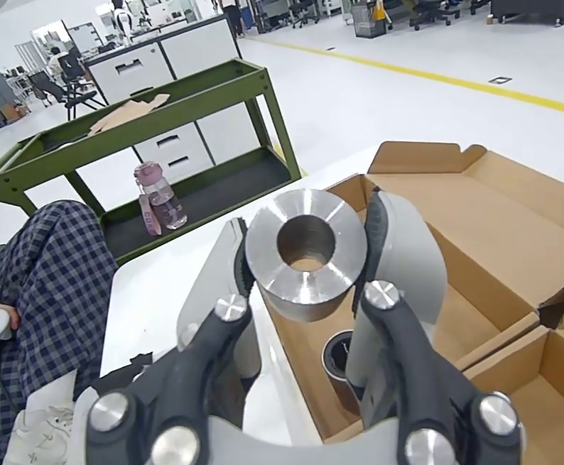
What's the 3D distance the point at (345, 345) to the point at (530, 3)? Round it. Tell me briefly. Roughly 399 cm.
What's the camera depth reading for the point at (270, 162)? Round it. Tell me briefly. The camera is 123 cm from the point at (270, 162).
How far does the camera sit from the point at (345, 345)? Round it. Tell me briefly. The camera is 32 cm from the point at (345, 345).
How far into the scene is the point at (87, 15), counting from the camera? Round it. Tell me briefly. Estimated at 562 cm.
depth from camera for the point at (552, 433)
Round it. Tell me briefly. Roughly 25 cm from the viewpoint.
